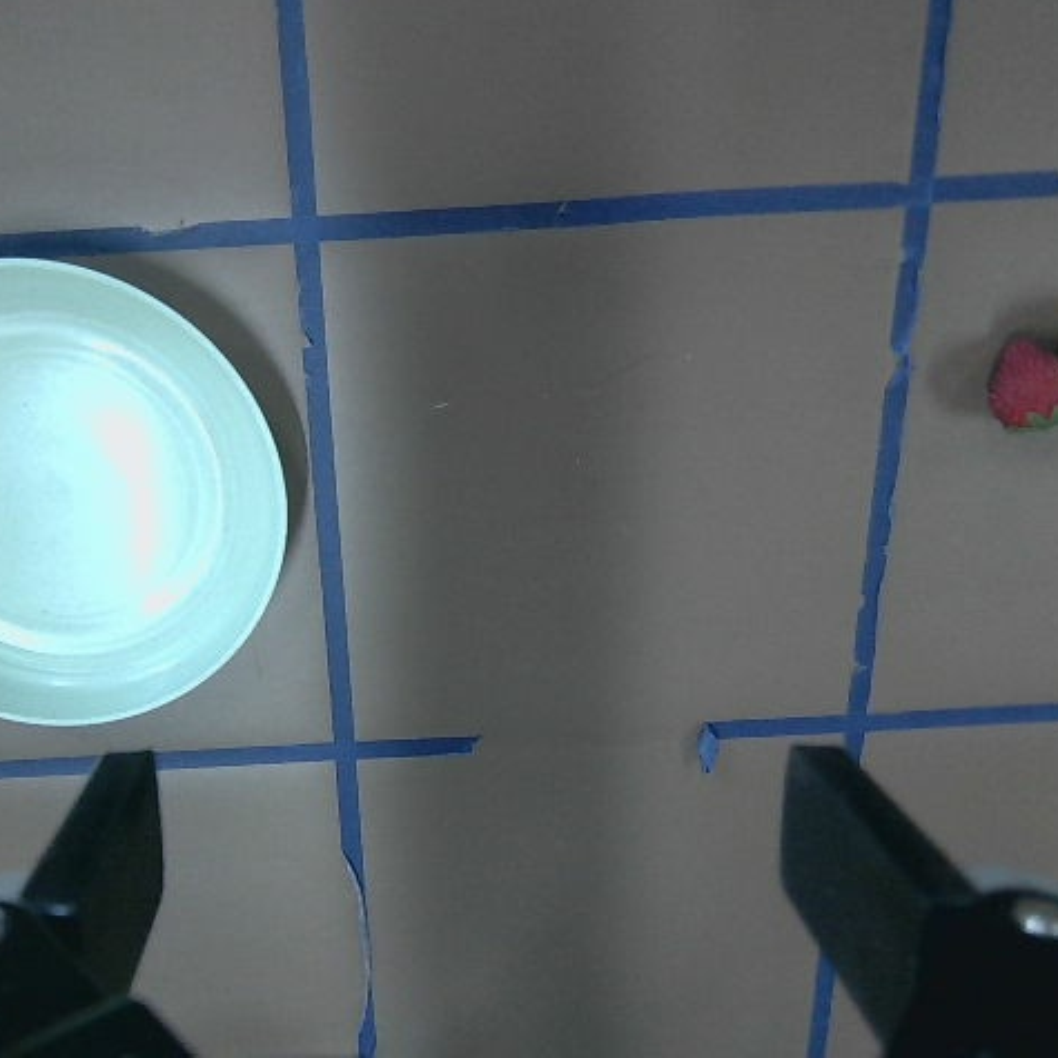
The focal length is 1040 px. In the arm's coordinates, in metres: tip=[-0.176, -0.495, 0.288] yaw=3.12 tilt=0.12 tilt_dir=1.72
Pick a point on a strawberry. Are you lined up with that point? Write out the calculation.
Strawberry: pixel (1032, 384)
Going straight down, the gripper lands at: (420, 394)
Error right in the picture: about 0.237 m
Error up in the picture: about 0.003 m
Picture right, in the arm's axes = (cos(yaw), sin(yaw)) = (cos(3.12), sin(3.12)) = (-1.000, 0.022)
Picture up, in the arm's axes = (-sin(yaw), cos(yaw)) = (-0.022, -1.000)
Move = error right * picture right + error up * picture up = 0.237 * (-1.000, 0.022) + 0.003 * (-0.022, -1.000) = (-0.237, 0.002) m
Target = tip + move = (-0.176, -0.495) + (-0.237, 0.002) = (-0.413, -0.493) m
Length of the move = sqrt((-0.237)^2 + 0.002^2) = 0.237 m
Lined up (within 0.02 m)? 0.237 >= 0.02, so no
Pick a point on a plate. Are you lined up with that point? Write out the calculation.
Plate: pixel (43, 502)
Going straight down, the gripper lands at: (420, 394)
Error right in the picture: about -0.159 m
Error up in the picture: about -0.041 m
Picture right, in the arm's axes = (cos(yaw), sin(yaw)) = (cos(3.12), sin(3.12)) = (-1.000, 0.022)
Picture up, in the arm's axes = (-sin(yaw), cos(yaw)) = (-0.022, -1.000)
Move = error right * picture right + error up * picture up = -0.159 * (-1.000, 0.022) + (-0.041) * (-0.022, -1.000) = (0.160, 0.038) m
Target = tip + move = (-0.176, -0.495) + (0.160, 0.038) = (-0.016, -0.457) m
Length of the move = sqrt(0.160^2 + 0.038^2) = 0.164 m
Lined up (within 0.02 m)? 0.164 >= 0.02, so no
